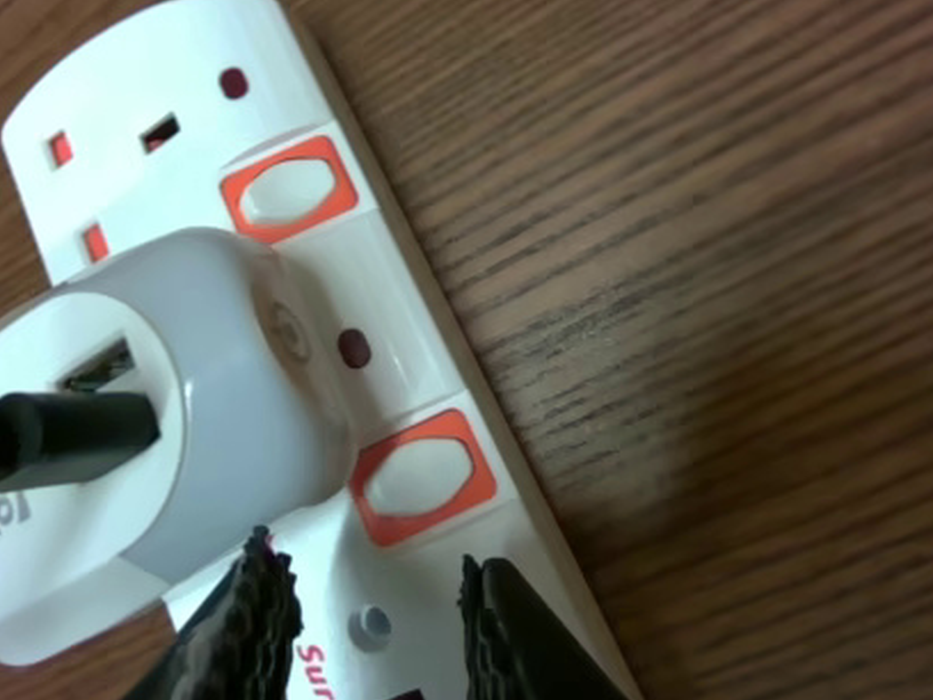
<question>If I want the fingers aimed exactly at the white plug adapter at (179, 325), how do I shift them without going forward? Answer in a sentence.</question>
<answer>Go 1.1 inches left and 1.2 inches up.</answer>
<question>How far ahead along the tool axis is the white plug adapter at (179, 325) from the TCP? Tell me briefly.</question>
<answer>0.6 inches from the fingertips.</answer>
